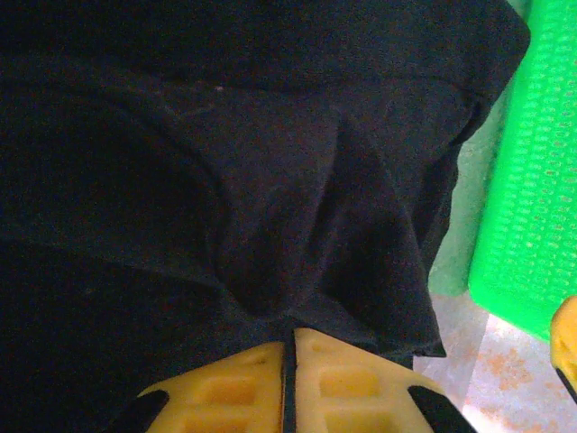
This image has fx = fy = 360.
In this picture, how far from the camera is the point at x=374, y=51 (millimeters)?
Maybe 105 millimeters.
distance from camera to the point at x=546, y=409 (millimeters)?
Roughly 463 millimeters from the viewpoint.
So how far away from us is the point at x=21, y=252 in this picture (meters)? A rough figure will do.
I'd say 0.06 meters.
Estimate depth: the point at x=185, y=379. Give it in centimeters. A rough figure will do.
Depth: 7 centimeters.
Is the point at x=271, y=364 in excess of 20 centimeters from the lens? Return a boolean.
false
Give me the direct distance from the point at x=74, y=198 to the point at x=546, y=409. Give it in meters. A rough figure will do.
~0.61 meters
